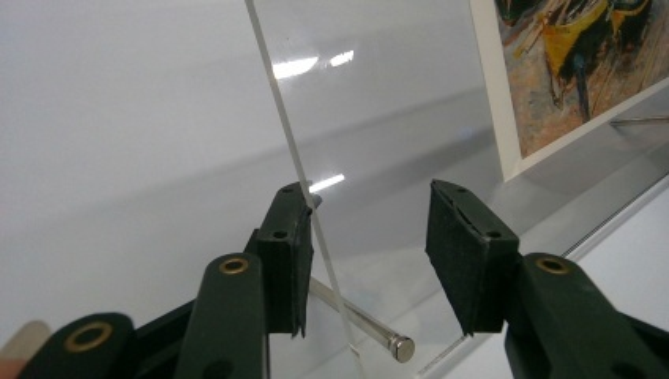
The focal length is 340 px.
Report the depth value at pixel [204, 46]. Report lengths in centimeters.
27.9 cm

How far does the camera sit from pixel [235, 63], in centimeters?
27.1 cm

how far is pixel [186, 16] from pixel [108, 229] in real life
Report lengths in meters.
0.224 m

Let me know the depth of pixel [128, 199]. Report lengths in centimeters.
18.0 cm

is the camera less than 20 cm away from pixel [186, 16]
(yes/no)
no

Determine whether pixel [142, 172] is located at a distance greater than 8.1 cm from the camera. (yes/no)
yes

